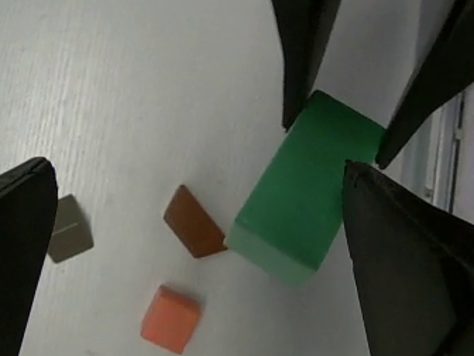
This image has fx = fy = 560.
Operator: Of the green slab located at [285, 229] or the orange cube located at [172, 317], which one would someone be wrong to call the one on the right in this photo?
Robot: The orange cube
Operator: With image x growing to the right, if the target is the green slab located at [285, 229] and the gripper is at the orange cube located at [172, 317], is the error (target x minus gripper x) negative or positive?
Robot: Positive
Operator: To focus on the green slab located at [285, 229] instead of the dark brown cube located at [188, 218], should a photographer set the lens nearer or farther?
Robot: Nearer
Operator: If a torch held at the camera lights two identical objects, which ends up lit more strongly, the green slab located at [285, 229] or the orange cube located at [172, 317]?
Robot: The green slab
